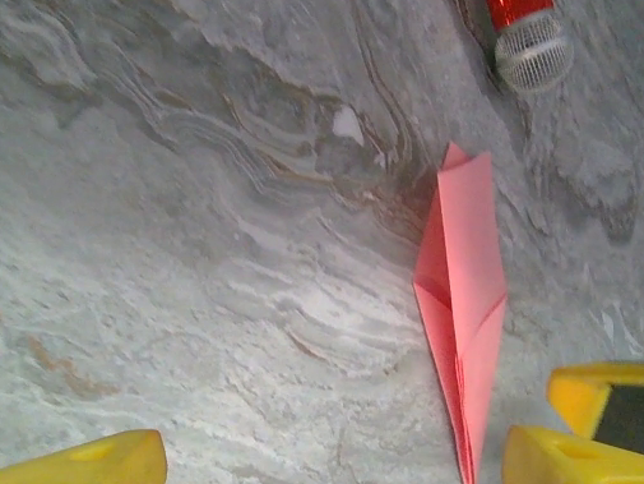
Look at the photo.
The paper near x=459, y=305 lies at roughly 27.6 centimeters from the camera.
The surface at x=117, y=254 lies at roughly 17.3 centimeters from the camera.
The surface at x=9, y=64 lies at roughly 15.7 centimeters from the camera.
